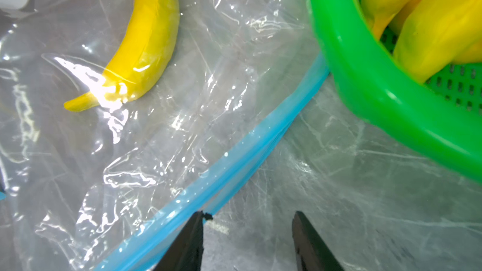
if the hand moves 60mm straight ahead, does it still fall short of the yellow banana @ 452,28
No.
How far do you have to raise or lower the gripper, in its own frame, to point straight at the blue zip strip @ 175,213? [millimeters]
Down by 39mm.
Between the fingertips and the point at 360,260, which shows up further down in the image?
The point at 360,260.
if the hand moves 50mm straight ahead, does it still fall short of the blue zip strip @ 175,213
No.
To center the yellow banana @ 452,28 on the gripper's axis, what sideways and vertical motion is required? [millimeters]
Right by 94mm, up by 79mm.
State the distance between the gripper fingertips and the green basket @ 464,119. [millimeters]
86mm.
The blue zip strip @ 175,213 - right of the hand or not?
No.
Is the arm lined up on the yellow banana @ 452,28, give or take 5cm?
No.
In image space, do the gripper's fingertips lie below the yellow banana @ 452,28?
Yes.
